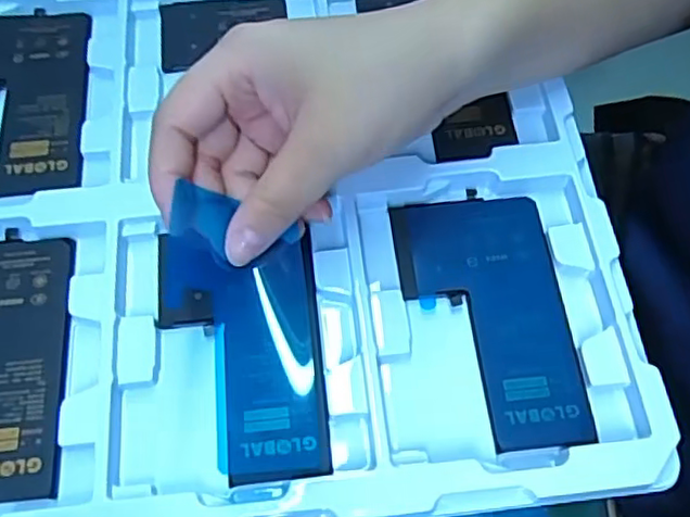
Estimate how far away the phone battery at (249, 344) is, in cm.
26.5
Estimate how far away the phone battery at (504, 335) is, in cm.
28.0
